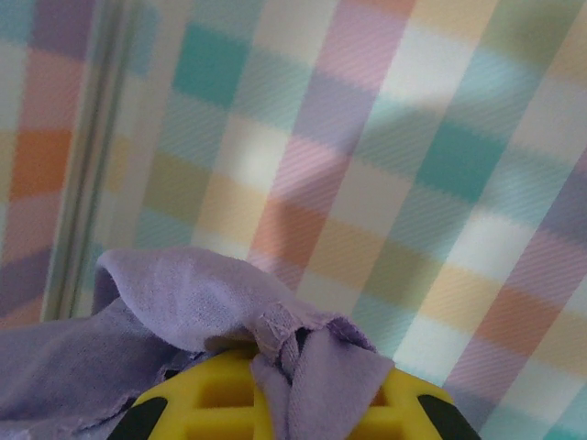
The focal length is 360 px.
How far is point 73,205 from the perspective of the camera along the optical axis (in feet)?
1.687

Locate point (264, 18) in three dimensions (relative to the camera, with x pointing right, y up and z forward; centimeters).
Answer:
(-3.0, 25.3, 44.6)

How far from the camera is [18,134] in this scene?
389 millimetres

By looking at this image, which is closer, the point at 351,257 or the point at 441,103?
the point at 441,103

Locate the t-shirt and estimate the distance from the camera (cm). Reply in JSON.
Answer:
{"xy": [220, 312], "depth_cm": 8.6}

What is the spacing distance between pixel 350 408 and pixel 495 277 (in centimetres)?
51.6

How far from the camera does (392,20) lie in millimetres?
429

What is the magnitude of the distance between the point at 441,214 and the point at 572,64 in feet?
0.735

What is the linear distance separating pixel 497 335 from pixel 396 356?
0.479 ft

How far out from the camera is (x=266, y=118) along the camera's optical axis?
47.8 cm

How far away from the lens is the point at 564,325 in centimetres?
49.9

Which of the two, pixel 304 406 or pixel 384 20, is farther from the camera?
pixel 384 20

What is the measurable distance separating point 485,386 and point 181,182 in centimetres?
54.6

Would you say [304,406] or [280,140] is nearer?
[304,406]

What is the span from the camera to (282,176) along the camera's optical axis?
1.626ft

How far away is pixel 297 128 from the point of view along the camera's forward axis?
0.477m

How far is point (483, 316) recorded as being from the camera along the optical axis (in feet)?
1.676

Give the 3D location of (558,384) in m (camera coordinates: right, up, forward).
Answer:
(0.396, -0.240, 0.523)
